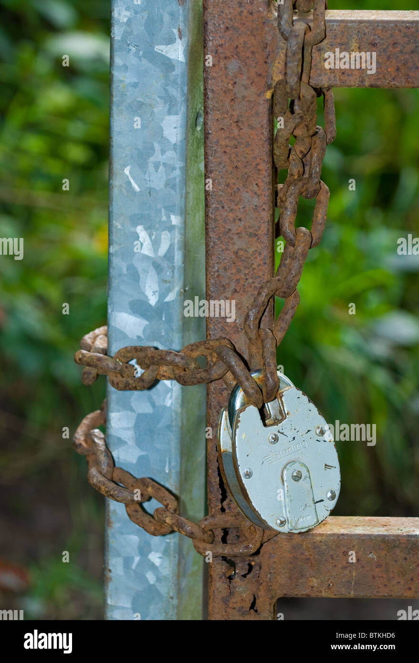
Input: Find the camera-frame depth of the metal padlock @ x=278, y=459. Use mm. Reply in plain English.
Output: Looks like 519 mm.
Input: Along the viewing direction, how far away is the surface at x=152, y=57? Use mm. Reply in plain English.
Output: Its depth is about 523 mm.
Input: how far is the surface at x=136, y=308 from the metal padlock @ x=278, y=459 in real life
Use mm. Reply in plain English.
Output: ~119 mm
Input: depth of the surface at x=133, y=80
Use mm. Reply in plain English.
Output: Somewhere near 527 mm.
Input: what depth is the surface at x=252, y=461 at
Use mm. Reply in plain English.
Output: 513 mm from the camera.
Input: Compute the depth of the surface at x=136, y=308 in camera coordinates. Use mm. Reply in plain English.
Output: It's about 551 mm away.
